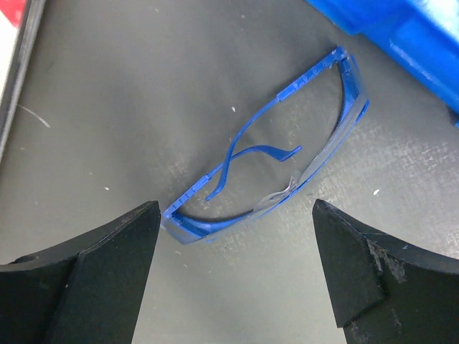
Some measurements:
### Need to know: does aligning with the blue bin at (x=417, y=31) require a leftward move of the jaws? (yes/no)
no

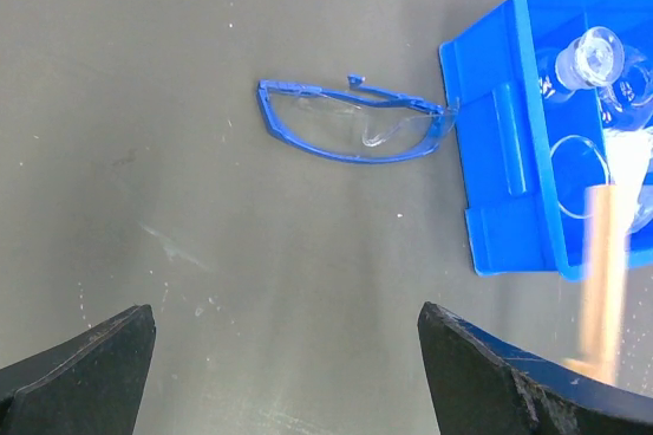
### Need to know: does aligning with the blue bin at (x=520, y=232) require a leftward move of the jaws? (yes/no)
no

